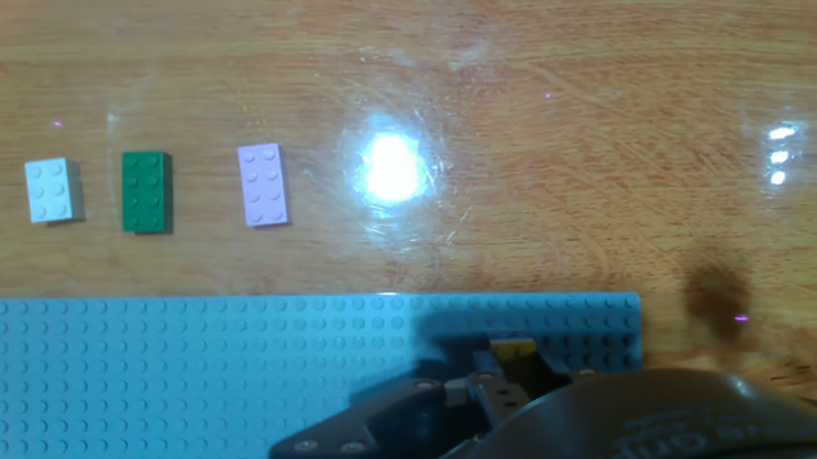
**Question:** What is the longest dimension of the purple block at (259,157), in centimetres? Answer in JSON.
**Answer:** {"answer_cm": 3.1}

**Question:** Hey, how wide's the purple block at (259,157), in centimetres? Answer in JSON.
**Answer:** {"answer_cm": 1.6}

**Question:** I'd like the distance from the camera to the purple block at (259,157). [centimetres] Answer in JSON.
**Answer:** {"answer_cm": 23.2}

